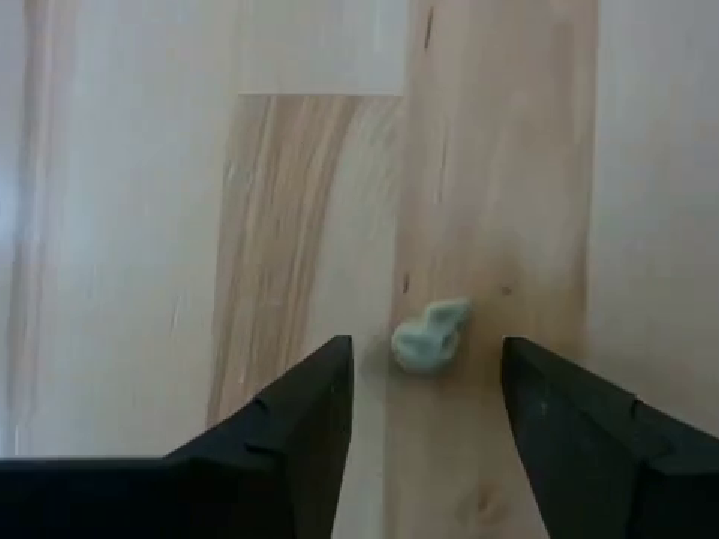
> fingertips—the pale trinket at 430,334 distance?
6 millimetres
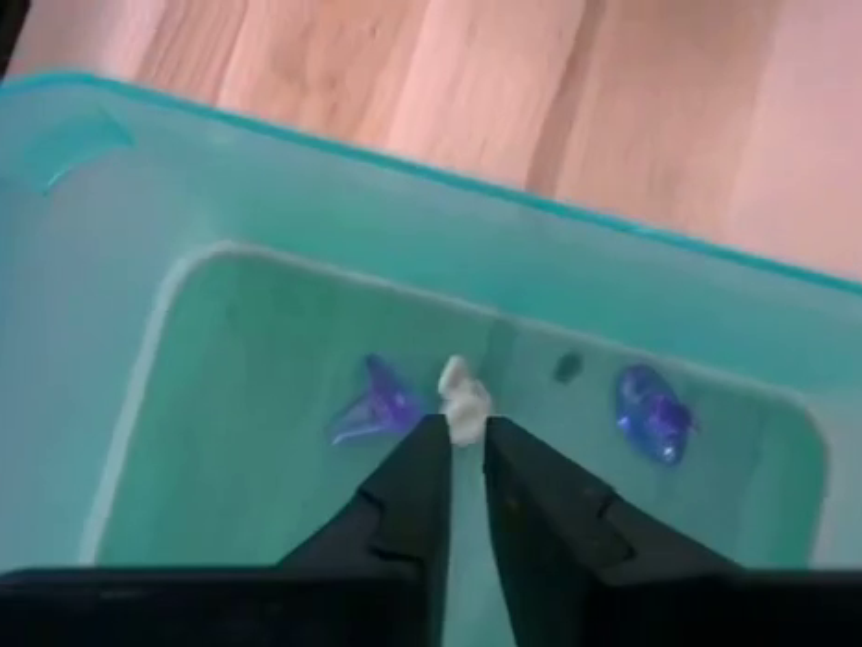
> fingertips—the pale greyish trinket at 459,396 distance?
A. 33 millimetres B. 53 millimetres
A.
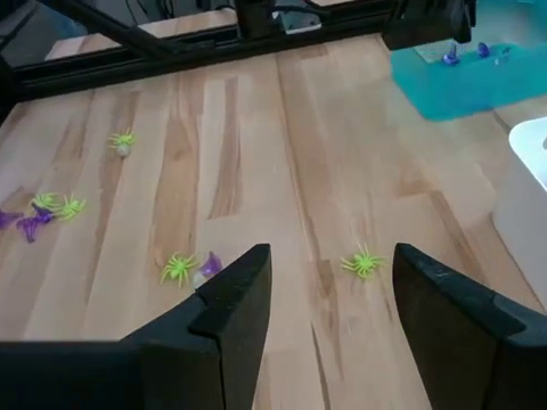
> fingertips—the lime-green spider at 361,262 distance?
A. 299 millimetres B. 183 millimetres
B.
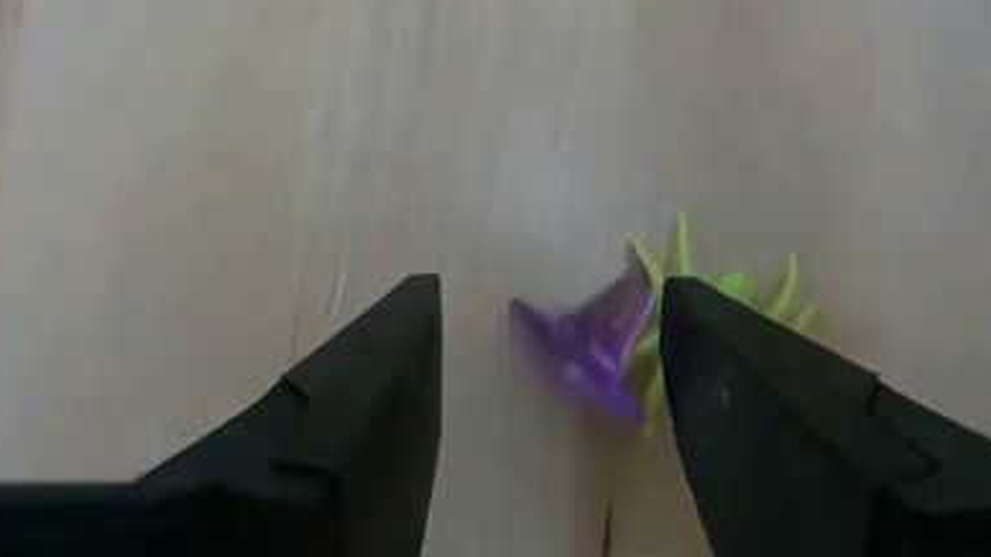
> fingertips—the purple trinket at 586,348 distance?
13 millimetres
